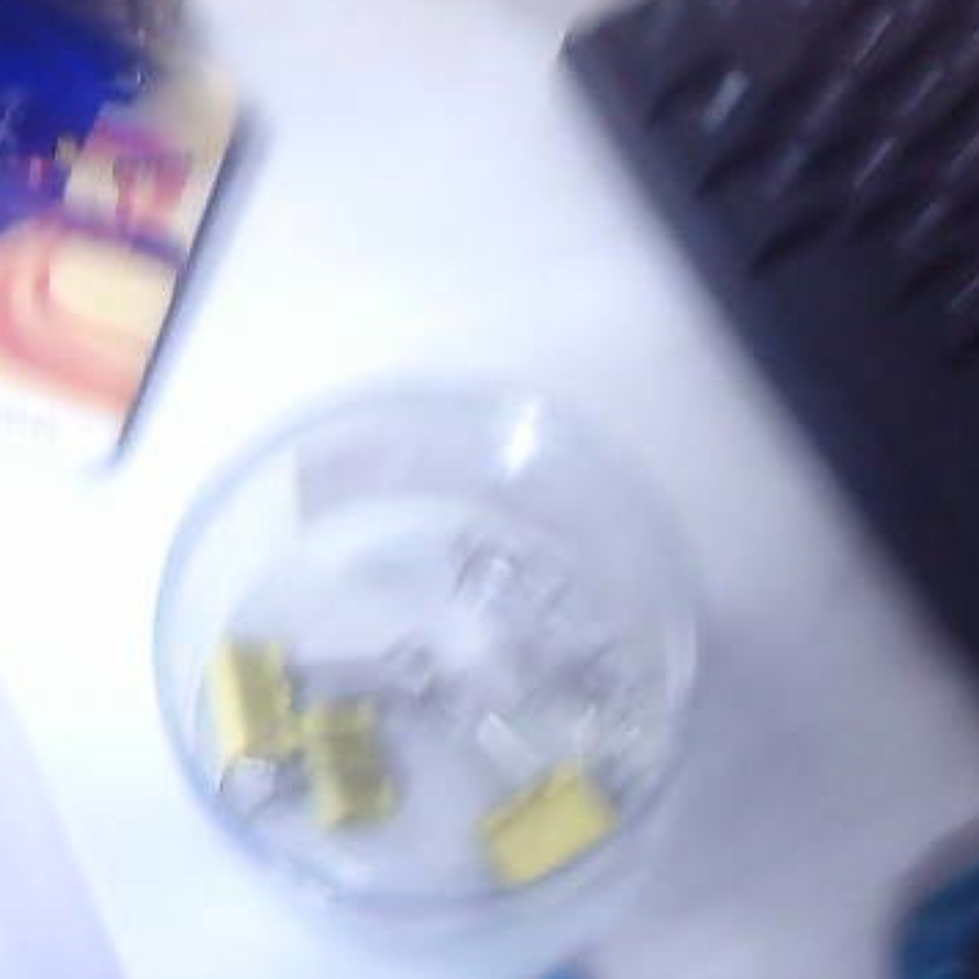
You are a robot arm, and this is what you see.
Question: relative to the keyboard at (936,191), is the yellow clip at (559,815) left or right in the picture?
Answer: left

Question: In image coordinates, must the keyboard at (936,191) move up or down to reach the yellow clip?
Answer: down

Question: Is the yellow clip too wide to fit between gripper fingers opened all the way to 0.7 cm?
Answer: yes

